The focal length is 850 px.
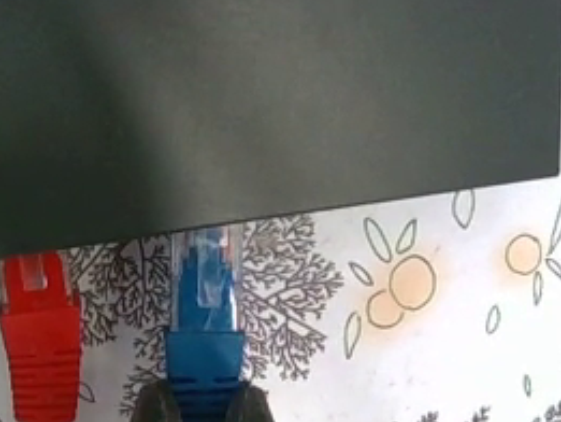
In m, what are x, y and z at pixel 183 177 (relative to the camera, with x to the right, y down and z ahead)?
(-0.014, -0.005, 0.126)

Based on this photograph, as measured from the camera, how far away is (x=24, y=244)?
12.2cm

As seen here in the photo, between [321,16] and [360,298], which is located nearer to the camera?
[321,16]

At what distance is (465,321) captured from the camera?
174mm

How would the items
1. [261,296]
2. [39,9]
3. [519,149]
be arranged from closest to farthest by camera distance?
1. [39,9]
2. [519,149]
3. [261,296]

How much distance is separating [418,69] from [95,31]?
48 mm

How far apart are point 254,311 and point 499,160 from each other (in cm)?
5.3

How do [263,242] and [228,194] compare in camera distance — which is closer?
[228,194]

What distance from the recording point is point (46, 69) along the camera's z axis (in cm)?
11.8

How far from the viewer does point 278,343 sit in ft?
0.54

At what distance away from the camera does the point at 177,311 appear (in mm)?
134

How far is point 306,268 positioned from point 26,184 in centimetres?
6.1

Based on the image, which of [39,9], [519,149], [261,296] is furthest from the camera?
[261,296]

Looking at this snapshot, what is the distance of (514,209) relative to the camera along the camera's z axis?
0.17m

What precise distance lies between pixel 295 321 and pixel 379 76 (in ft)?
0.18

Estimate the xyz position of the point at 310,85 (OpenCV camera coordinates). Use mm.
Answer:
(4, -18, 128)

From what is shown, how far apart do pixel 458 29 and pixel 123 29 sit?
5.0 cm

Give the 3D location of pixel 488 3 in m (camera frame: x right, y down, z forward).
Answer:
(0.031, -0.030, 0.132)

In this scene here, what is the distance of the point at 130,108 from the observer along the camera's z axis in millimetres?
122

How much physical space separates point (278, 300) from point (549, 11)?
6.8cm

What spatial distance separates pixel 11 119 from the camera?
4.64 inches

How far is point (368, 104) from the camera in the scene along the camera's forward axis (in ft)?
0.43

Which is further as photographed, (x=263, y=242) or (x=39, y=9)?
(x=263, y=242)
